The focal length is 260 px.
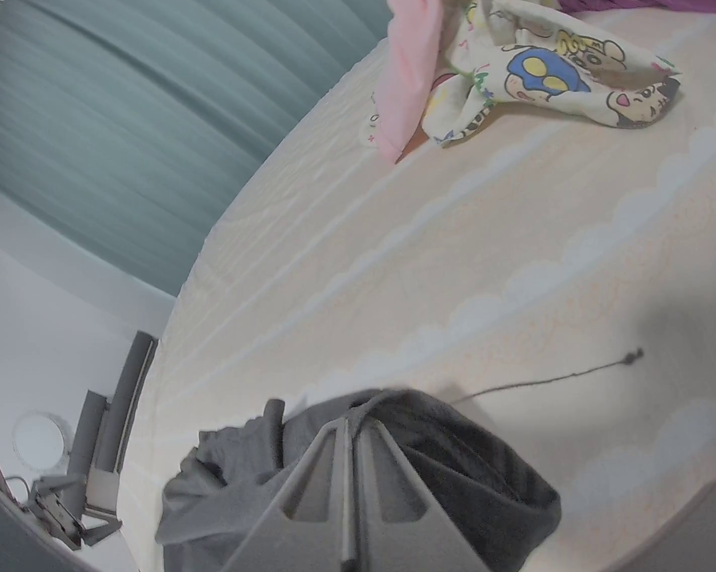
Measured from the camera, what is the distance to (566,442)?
0.065 m

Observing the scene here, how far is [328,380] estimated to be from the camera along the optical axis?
156 mm

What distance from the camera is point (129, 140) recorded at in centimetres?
112.9

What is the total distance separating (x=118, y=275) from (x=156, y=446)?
233.5 centimetres

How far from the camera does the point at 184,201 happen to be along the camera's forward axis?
1516 millimetres

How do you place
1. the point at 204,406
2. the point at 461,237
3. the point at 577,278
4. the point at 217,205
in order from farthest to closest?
the point at 217,205 → the point at 204,406 → the point at 461,237 → the point at 577,278

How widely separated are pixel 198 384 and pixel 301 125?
2.995 feet

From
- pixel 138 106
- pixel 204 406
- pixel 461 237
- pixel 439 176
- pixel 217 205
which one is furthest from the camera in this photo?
pixel 217 205

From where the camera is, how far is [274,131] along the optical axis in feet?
4.213

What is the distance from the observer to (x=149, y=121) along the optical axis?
108.5cm

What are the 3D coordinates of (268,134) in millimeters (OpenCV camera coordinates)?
(-497, -853, 1295)

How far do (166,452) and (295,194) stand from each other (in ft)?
1.609

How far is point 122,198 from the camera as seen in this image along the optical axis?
1.393 metres

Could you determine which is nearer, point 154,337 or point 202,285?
point 202,285

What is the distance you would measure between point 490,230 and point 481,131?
9.2cm

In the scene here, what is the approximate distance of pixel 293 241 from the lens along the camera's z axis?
1.002 feet

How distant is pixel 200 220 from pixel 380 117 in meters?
1.859

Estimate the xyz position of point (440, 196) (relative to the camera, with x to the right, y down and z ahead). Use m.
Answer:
(0.054, -0.059, 0.163)

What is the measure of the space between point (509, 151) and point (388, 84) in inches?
5.39

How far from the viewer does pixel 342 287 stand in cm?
19.2

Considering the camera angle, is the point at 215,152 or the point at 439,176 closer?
the point at 439,176

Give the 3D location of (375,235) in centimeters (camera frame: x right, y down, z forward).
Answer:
(1.3, -3.7, 19.3)

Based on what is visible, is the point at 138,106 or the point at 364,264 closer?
the point at 364,264
